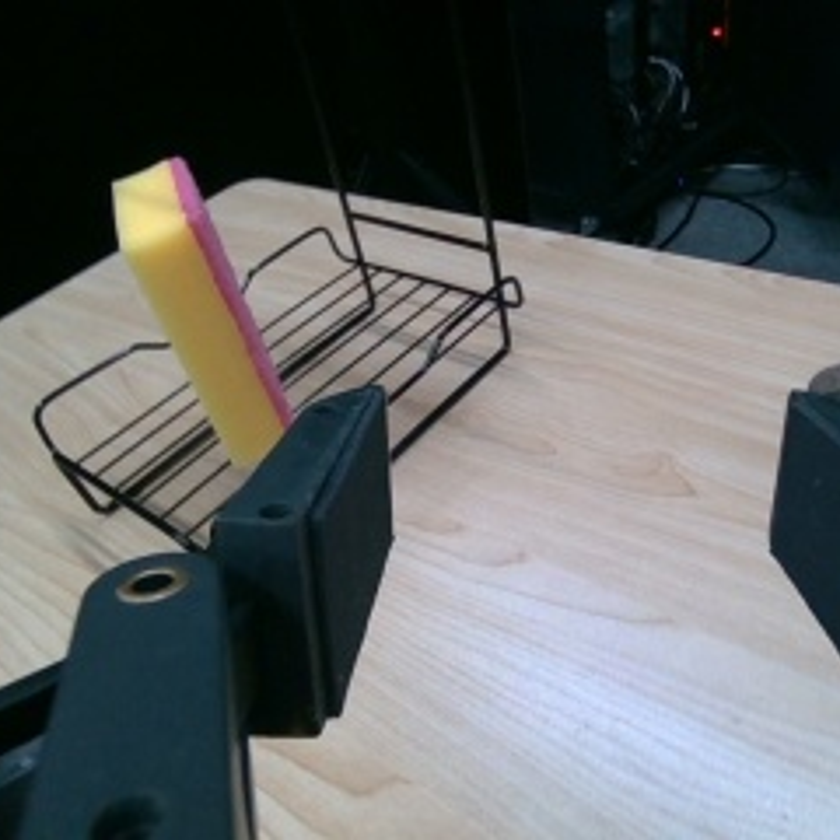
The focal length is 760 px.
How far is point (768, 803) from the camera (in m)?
0.228
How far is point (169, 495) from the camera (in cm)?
37.5
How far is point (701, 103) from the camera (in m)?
1.786
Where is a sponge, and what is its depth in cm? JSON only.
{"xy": [173, 253], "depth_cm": 26.3}
